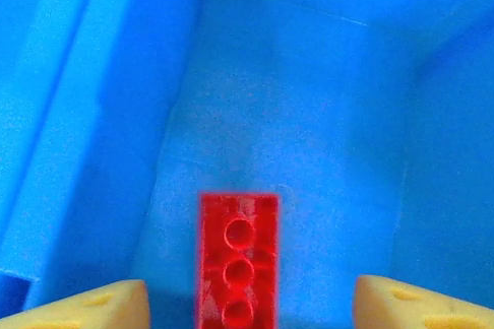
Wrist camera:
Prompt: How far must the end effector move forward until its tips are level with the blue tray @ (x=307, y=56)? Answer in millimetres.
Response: 150 mm

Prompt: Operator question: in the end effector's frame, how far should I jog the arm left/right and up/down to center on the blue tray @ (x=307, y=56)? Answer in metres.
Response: right by 0.033 m, then up by 0.024 m

